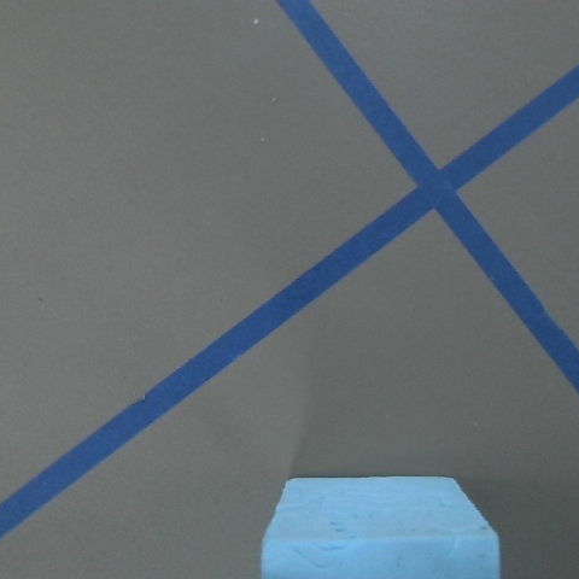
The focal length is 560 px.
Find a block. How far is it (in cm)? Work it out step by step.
Pixel: (376, 527)
Opposite edges: (268, 527), (490, 527)
Apparent size = 490 - 268 = 222 px
Real size ≈ 6.1 cm
Depth = focal length * real size / apparent size = 560 * 6.1 / 222 = 15.4 cm
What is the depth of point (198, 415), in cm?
20.4
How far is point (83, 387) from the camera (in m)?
0.204
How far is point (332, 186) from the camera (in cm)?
20.9
